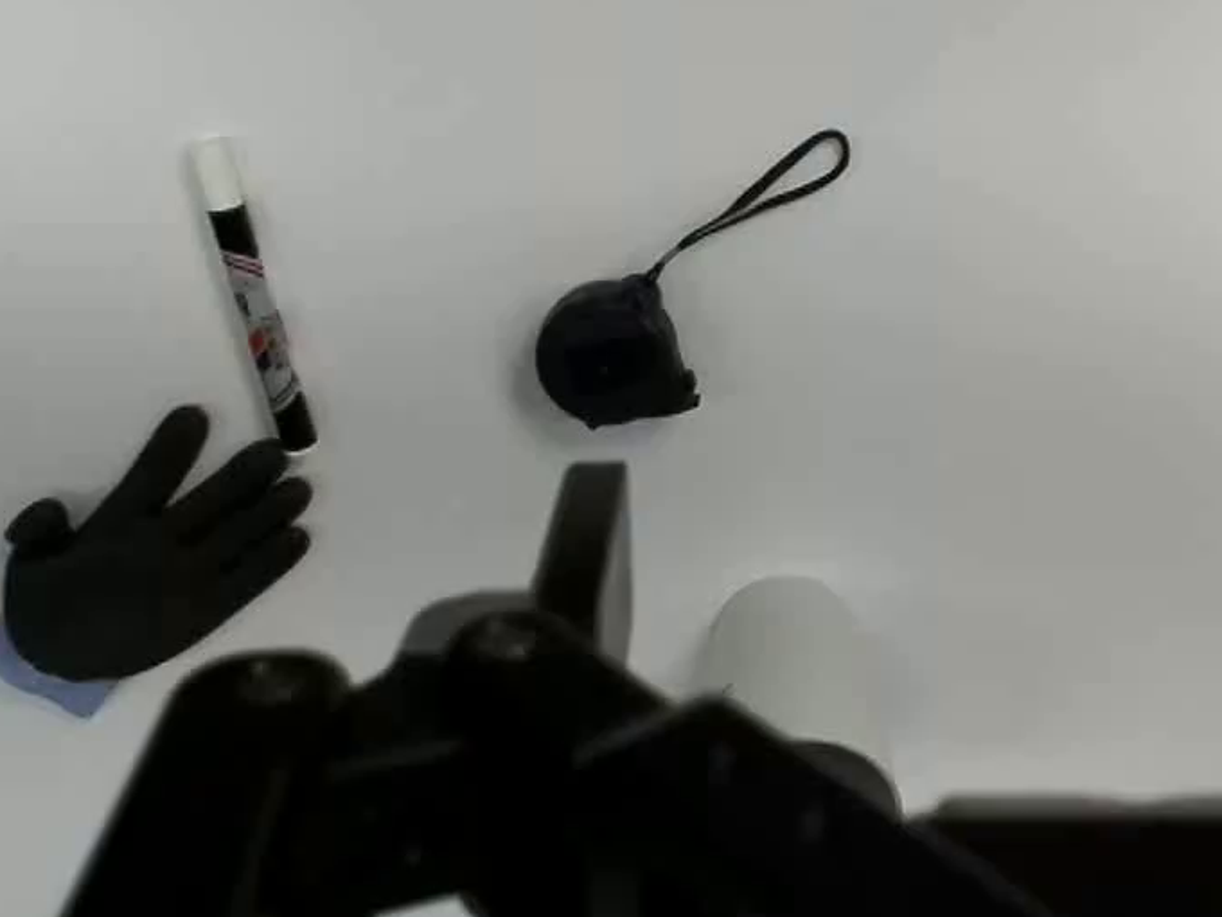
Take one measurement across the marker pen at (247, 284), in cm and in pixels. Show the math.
Physical size ≈ 14.5 cm
Edge pixels: (204, 139), (297, 452)
Size in the image = √((297 − 204)² + (452 − 139)²) = 327 px
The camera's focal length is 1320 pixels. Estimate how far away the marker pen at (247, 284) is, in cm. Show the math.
Depth = focal length × physical size / size in the image = 1320 × 14.5 / 327 = 58.5 cm
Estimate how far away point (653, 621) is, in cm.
66.1
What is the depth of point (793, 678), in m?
0.57
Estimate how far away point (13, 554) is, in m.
0.62
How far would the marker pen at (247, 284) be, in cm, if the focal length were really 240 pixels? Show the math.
Depth = focal length × physical size / size in the image = 240 × 14.5 / 327 = 10.6 cm
